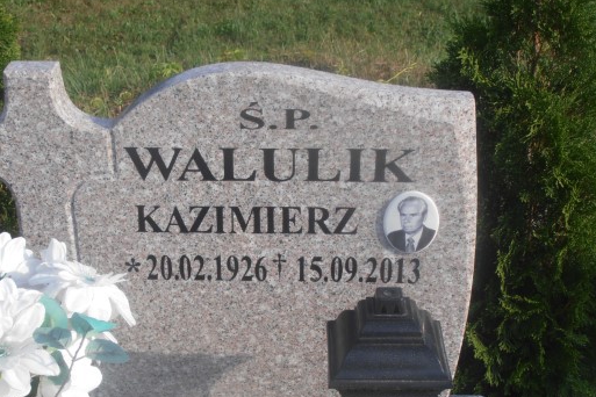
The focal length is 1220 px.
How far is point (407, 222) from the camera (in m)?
1.77
